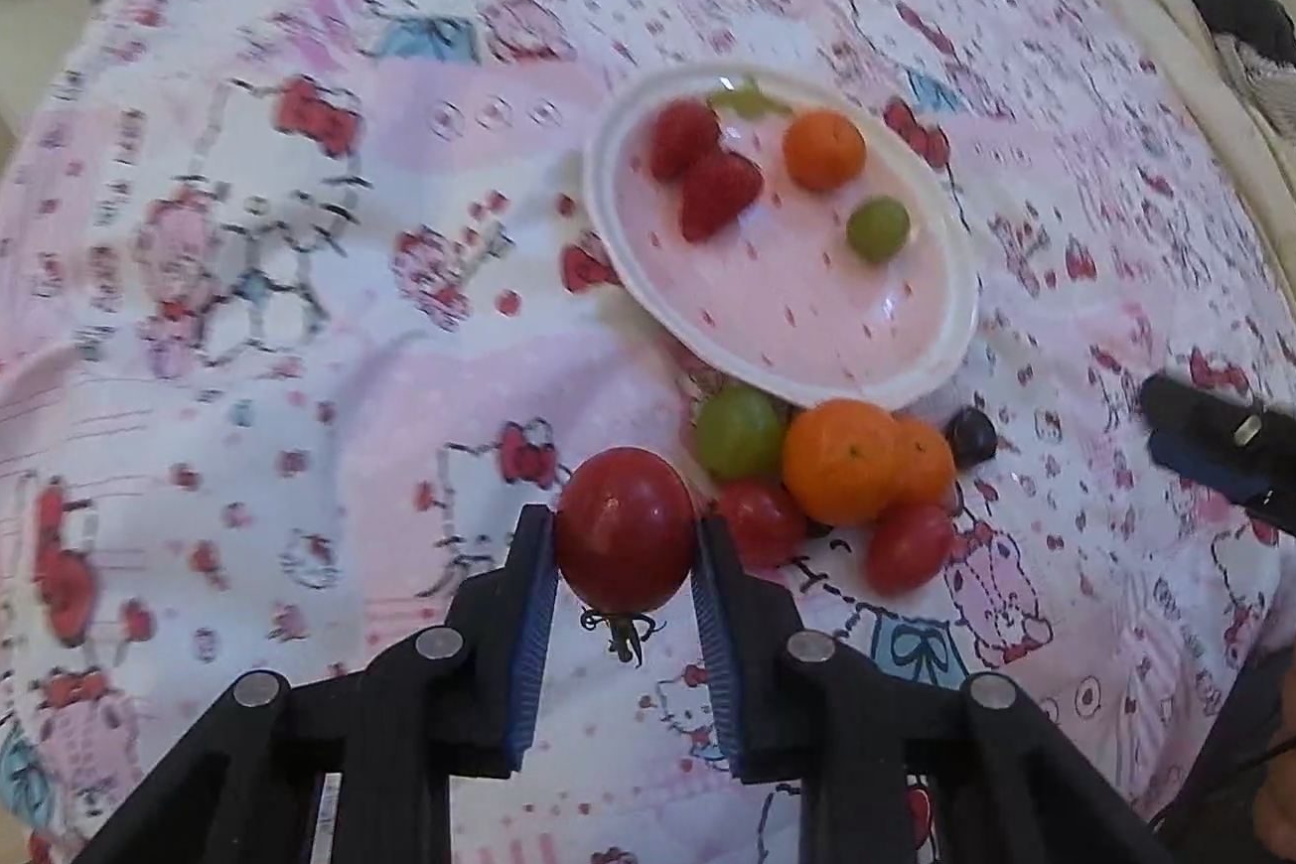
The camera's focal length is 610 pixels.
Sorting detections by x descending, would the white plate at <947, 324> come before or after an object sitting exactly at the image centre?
Before.
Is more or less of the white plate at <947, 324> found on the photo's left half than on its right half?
Less.
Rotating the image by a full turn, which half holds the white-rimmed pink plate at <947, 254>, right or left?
Right.
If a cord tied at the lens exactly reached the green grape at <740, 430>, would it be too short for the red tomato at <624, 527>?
No.
